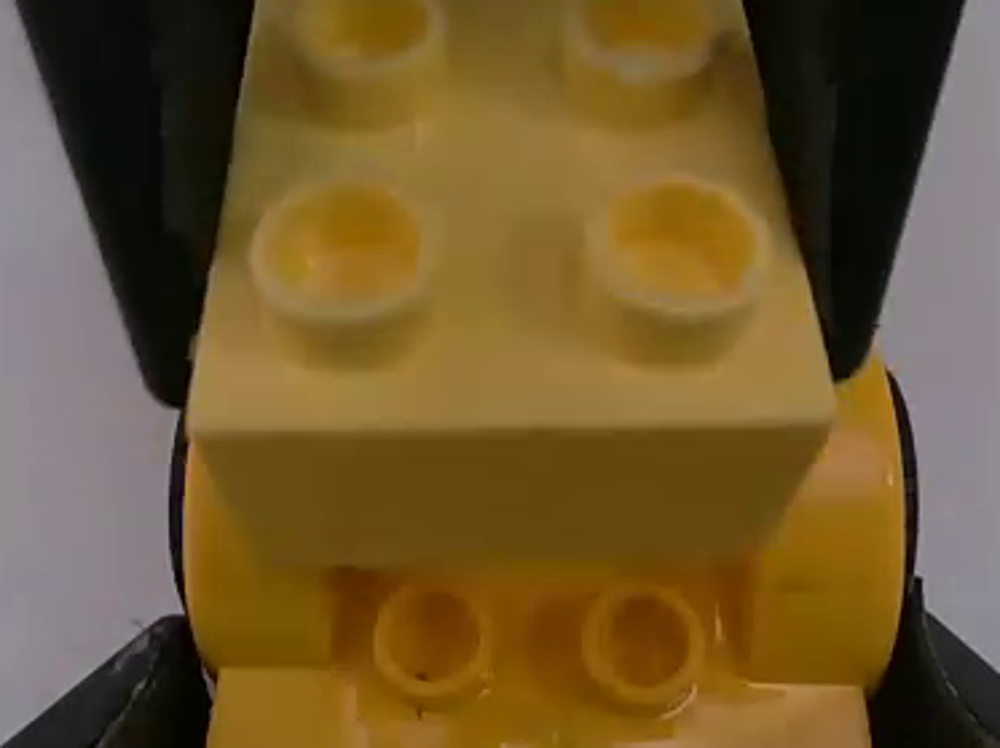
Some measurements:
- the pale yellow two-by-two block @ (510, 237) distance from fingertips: 0.050 meters
